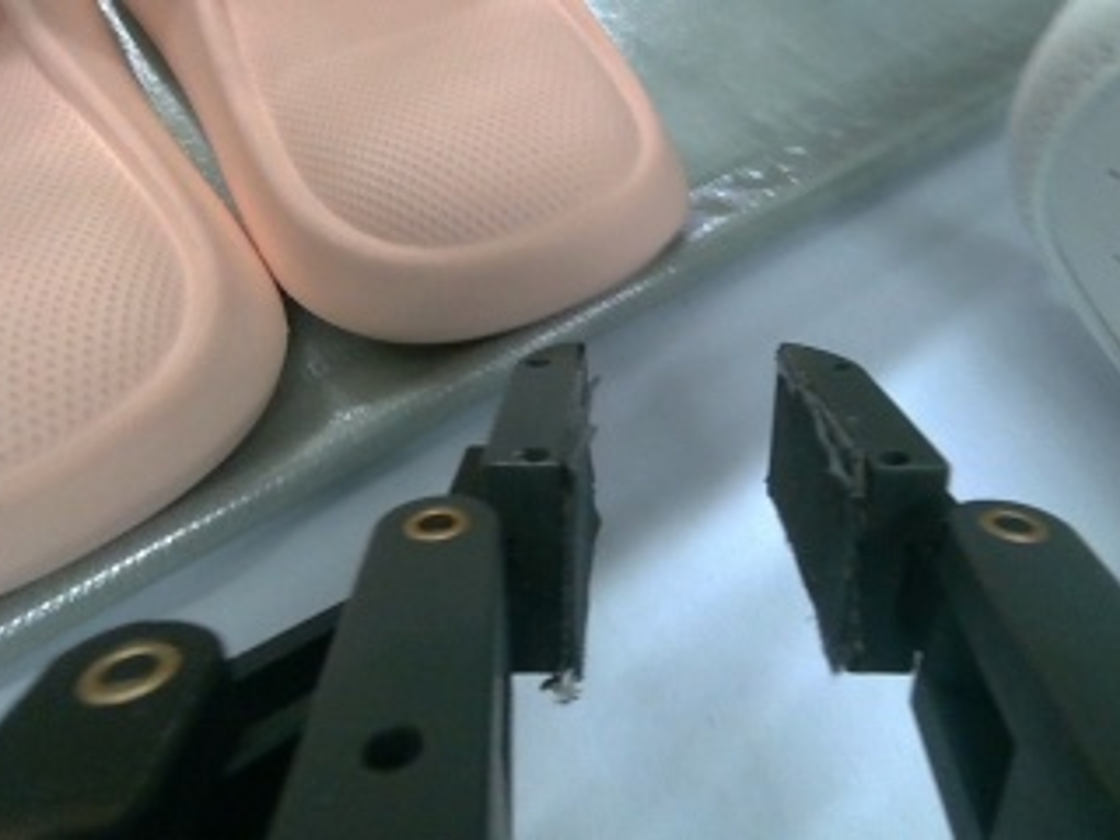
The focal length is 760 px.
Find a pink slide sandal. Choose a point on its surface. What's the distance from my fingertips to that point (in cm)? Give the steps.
Where the fingertips would meet: pixel (701, 433), depth ≈ 11.2 cm
Pink slide sandal: pixel (456, 180), depth ≈ 13.7 cm
Forward = object depth - fingertip depth = 13.7 - 11.2 = 2.5 cm
Right of the fingertips ≈ -4.2 cm
Down from the fingertips ≈ -4.5 cm
Distance = √(forward² + right² + down²) = √(2.5² + (-4.2)² + (-4.5)²) = 6.6 cm
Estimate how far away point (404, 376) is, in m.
0.148
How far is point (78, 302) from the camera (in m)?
0.118
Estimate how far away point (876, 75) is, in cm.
21.6
